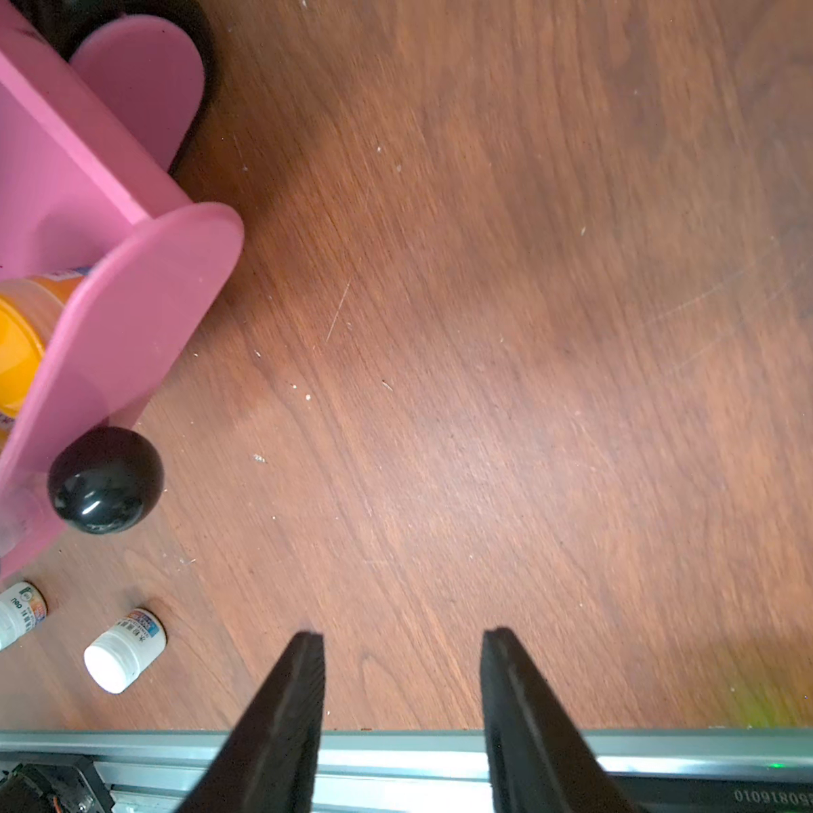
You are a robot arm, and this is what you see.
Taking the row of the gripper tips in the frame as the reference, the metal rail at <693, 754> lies below it.
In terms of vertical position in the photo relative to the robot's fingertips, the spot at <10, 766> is further down.
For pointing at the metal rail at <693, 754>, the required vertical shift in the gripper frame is down.
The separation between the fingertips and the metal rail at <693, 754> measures 0.170 metres.
